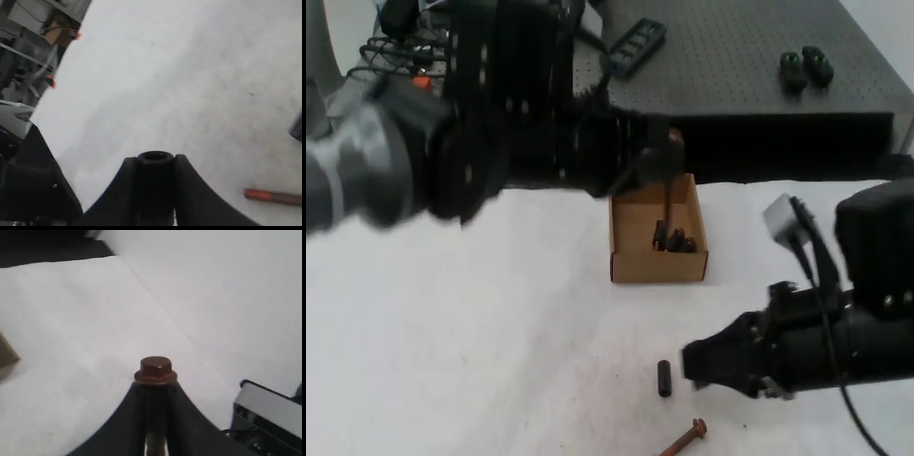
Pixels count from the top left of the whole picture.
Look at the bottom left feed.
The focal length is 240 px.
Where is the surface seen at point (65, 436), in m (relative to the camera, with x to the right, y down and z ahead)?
(-0.121, 0.133, 0.346)

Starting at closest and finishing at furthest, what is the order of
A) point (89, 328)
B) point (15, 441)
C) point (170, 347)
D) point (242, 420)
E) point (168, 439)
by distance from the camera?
point (168, 439) → point (242, 420) → point (15, 441) → point (89, 328) → point (170, 347)

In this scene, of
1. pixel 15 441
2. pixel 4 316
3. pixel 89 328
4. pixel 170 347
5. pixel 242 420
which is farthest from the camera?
pixel 170 347

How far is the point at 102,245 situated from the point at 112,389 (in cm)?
52.5

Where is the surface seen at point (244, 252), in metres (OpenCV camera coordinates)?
(0.222, -0.215, 0.556)

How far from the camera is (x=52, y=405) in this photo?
1.171 feet

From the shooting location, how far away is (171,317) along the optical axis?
2.357 ft

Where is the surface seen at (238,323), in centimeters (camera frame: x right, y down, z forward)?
(23.6, -5.2, 63.6)

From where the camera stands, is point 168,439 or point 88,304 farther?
point 88,304

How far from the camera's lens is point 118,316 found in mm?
595

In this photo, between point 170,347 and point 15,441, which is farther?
point 170,347

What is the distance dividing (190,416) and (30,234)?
2.030 ft

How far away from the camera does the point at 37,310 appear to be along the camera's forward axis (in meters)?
0.438

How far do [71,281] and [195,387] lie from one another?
0.406m

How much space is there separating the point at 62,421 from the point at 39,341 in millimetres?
138

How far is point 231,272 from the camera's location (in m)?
0.590

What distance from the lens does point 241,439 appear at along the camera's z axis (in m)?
0.224

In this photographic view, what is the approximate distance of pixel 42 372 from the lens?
376mm

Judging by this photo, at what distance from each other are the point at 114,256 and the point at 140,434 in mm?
750

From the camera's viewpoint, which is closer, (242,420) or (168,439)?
(168,439)

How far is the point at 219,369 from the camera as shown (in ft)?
2.355

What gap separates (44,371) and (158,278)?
17.10 inches

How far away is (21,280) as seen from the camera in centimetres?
45.1
